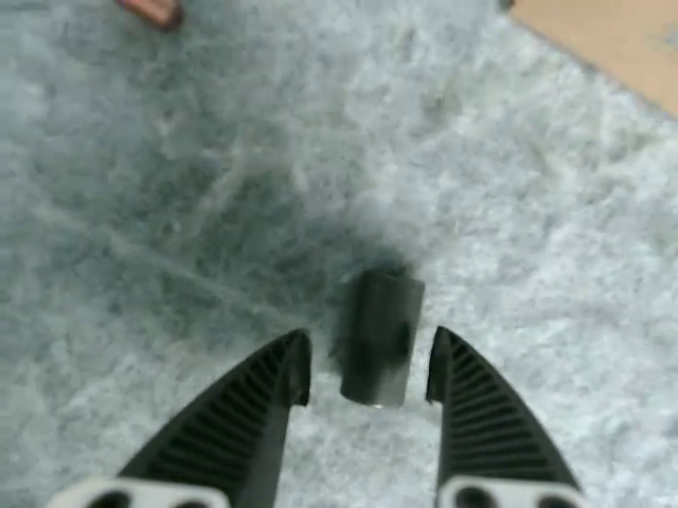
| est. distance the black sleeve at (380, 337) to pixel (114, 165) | 84 mm. |
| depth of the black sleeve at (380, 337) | 123 mm. |
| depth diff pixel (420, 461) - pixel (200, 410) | 43 mm. |
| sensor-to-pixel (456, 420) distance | 93 mm. |
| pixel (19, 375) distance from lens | 126 mm. |
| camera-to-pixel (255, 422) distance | 93 mm. |
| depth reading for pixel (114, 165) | 128 mm. |
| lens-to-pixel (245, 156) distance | 131 mm. |
